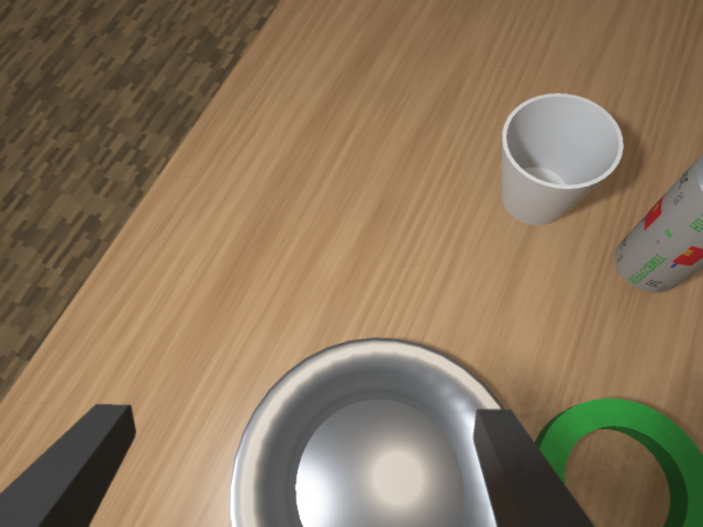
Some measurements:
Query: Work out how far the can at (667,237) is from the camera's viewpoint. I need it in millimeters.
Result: 333mm
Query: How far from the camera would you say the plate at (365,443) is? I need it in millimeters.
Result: 373mm
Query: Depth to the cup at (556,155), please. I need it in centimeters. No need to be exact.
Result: 43cm
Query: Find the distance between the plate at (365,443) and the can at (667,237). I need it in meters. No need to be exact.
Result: 0.26m
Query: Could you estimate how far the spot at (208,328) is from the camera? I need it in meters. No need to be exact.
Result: 0.43m
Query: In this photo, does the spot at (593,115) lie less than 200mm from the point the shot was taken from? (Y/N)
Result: N
